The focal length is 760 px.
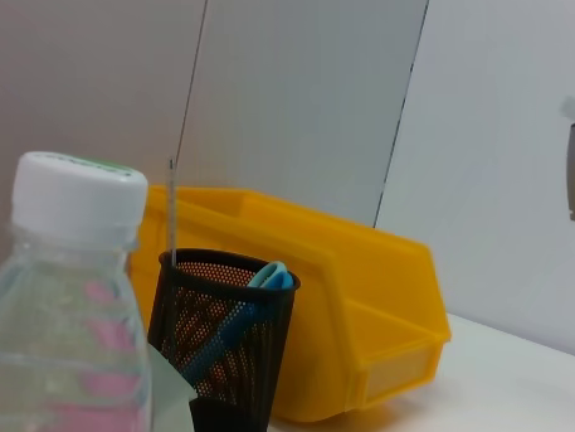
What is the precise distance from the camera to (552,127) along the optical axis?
0.861 metres

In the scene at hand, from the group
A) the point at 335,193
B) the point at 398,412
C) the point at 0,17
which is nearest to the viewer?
the point at 0,17

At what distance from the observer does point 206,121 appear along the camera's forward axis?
626mm

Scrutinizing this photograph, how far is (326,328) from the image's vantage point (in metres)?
0.473

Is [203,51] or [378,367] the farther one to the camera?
[203,51]

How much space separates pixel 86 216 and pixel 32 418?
0.165 feet

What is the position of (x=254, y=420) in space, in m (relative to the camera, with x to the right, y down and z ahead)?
(-0.019, 0.117, 0.439)

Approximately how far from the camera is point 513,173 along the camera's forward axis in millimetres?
883

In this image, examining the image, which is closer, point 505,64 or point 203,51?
point 203,51

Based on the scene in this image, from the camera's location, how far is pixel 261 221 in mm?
660

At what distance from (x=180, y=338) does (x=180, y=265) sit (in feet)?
0.202

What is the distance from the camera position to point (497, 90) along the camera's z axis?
0.889 metres

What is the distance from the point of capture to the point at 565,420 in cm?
63.3

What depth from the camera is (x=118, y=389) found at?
0.196 m

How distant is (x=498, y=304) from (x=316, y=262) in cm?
49.0

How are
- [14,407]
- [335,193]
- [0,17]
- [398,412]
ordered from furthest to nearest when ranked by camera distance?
[335,193], [398,412], [0,17], [14,407]

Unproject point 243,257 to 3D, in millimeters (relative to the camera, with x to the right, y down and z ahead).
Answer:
(-28, 26, 487)

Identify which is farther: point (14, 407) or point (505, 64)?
point (505, 64)

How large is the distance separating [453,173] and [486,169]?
0.039 m

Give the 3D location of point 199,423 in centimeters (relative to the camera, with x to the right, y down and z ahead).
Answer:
(-4.8, 11.5, 42.5)

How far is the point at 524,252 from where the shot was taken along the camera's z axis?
2.891 feet

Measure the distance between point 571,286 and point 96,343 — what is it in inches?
29.85

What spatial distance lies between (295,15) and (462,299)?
413mm
